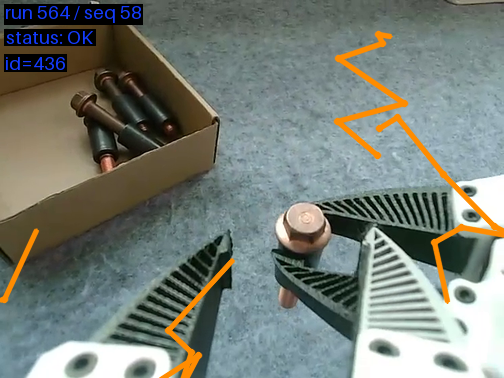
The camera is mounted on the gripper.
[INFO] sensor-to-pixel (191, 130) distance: 28.0 cm
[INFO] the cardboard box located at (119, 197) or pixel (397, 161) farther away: pixel (397, 161)
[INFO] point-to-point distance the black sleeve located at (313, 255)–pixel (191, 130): 17.5 cm
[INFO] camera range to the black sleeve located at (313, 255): 13.7 cm
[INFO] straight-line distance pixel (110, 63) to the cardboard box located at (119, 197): 16.3 cm
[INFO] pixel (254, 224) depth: 26.3 cm
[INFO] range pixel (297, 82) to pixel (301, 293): 28.0 cm
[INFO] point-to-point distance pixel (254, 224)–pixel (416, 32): 37.6 cm
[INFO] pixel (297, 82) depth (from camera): 36.6 cm
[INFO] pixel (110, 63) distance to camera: 33.3 cm
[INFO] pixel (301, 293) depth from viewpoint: 13.0 cm
